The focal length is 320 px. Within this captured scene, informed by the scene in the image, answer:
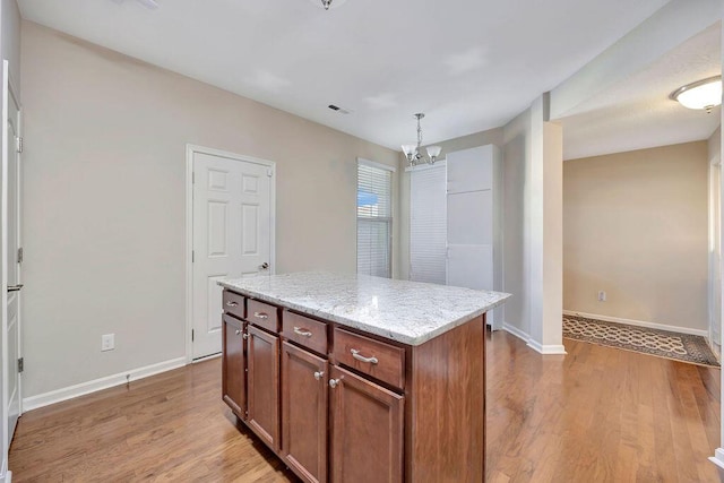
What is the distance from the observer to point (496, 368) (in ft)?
9.56

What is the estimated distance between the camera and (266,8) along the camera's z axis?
2047 mm

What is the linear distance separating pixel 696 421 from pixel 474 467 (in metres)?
1.85

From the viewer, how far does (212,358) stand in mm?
3127

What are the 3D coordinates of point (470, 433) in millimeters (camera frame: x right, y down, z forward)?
(463, 824, 1354)

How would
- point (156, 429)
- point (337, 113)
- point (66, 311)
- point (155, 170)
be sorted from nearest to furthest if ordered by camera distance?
1. point (156, 429)
2. point (66, 311)
3. point (155, 170)
4. point (337, 113)

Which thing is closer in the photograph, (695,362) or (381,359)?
(381,359)

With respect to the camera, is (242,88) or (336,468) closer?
(336,468)

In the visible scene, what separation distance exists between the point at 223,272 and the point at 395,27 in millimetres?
2644

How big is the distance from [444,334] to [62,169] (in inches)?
113

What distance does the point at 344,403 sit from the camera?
1254mm

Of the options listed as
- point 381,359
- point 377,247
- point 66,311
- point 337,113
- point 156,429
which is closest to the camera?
point 381,359

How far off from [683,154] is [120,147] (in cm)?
625

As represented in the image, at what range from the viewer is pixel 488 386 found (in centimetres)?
255

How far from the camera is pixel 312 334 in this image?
1.40 metres

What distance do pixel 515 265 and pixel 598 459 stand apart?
248 centimetres

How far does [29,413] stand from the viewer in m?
2.13

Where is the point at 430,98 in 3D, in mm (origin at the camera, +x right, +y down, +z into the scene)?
(733, -1527, 3385)

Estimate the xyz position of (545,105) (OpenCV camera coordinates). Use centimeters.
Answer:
(188, -139, 323)

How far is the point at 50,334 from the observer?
227cm

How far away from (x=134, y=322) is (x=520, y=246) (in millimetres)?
4056

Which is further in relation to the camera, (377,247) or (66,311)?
(377,247)

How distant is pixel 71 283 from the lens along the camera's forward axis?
236cm
